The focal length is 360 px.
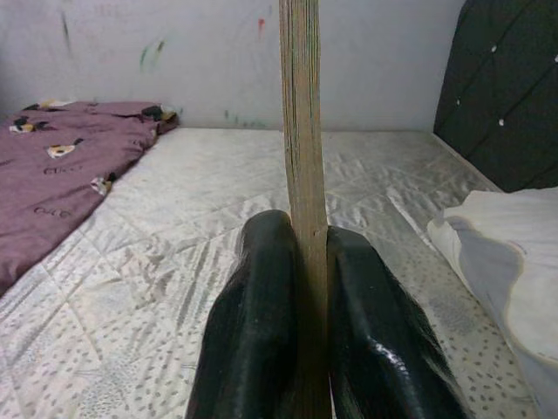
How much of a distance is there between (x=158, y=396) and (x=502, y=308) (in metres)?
0.50

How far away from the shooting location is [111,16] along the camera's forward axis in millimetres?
1312

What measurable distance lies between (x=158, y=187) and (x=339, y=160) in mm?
580

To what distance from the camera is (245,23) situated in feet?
4.29

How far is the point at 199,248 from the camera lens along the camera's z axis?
0.76m

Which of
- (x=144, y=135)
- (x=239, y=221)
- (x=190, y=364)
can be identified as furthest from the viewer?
(x=144, y=135)

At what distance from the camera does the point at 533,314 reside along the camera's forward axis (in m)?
0.47

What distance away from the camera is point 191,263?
71.4cm

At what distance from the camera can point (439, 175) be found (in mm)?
1099

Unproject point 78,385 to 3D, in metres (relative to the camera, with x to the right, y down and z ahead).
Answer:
(-0.274, 0.242, 0.486)

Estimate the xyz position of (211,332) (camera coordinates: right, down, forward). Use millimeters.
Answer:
(-12, 22, 64)

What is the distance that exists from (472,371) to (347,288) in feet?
1.86

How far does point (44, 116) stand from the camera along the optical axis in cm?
135.7

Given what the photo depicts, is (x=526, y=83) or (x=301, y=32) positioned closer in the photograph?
(x=301, y=32)

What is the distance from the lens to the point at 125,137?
1234 mm

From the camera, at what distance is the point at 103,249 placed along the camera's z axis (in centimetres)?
75.2

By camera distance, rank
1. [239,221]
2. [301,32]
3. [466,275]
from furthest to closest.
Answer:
[239,221]
[466,275]
[301,32]

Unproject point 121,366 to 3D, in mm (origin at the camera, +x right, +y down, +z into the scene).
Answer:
(-226, 227, 511)

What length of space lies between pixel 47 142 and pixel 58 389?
0.98m

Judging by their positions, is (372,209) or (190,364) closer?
(190,364)

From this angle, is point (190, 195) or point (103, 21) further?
point (103, 21)

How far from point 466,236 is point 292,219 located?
2.175 ft

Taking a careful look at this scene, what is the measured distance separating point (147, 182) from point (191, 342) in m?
0.60
